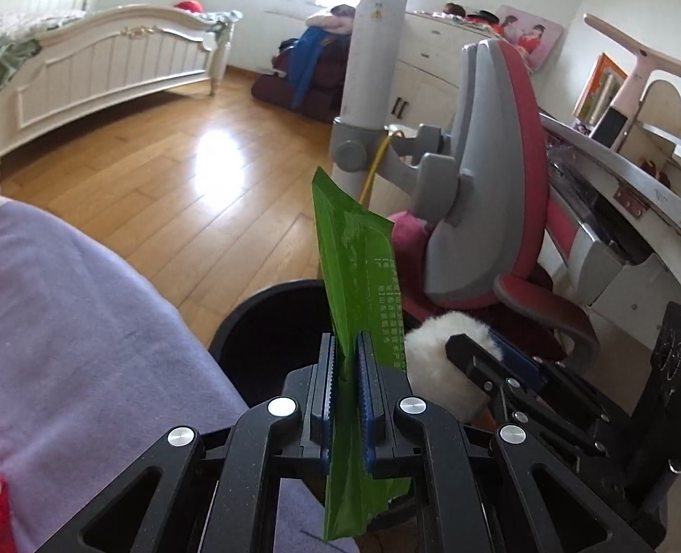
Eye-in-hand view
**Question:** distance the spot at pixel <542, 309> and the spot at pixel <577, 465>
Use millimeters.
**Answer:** 274 millimetres

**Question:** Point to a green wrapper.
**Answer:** <359, 275>

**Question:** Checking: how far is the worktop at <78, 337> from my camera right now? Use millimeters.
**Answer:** 120 millimetres

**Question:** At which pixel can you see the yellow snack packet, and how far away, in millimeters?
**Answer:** The camera can't see the yellow snack packet from here.

